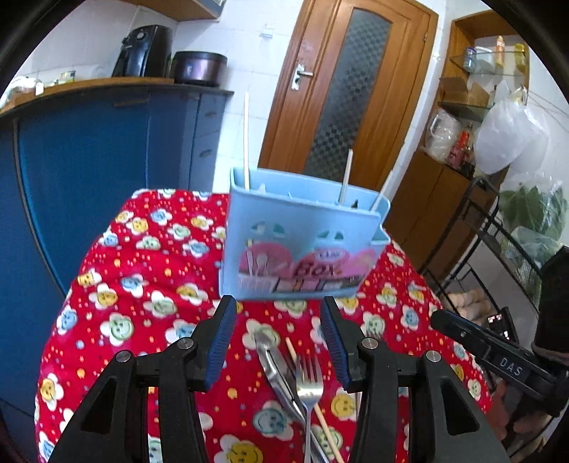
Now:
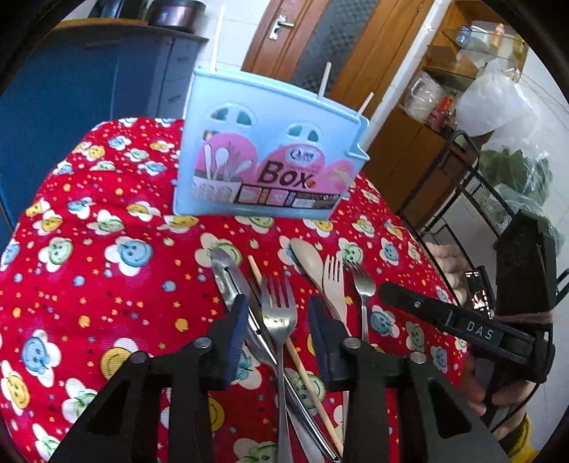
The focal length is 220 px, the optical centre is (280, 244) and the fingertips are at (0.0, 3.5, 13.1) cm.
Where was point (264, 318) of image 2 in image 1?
[297, 390]
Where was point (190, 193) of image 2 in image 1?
[235, 283]
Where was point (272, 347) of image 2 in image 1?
[303, 411]
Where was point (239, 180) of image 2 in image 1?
[277, 275]
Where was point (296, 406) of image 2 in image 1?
[318, 451]
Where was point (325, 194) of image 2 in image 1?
[351, 276]
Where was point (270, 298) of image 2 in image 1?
[302, 373]
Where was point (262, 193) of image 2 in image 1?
[297, 283]
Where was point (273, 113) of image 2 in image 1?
[303, 223]
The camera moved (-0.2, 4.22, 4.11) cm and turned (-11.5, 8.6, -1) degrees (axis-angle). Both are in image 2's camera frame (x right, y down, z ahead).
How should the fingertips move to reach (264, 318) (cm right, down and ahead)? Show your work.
Match in image 1: (297, 390)
Lens distortion: too large to triangulate
Depth by eye ~ 13.7 cm
Right of the camera ~ -1.0 cm
Down from the camera ~ 4.8 cm
Offset = (right, down, depth) - fingertips = (-1.0, 4.8, 13.7) - (0.0, 3.5, 13.1) = (-1.0, 1.3, 0.6) cm
Between the fingers? maybe
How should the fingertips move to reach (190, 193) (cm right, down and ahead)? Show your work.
Match in image 1: (235, 283)
Lens distortion: too large to triangulate
Depth by eye ~ 18.5 cm
Right of the camera ~ -8.1 cm
Down from the camera ~ -4.6 cm
Offset = (right, down, depth) - fingertips = (-8.1, -4.6, 18.5) - (0.0, 3.5, 13.1) = (-8.1, -8.1, 5.4) cm
Between the fingers? no
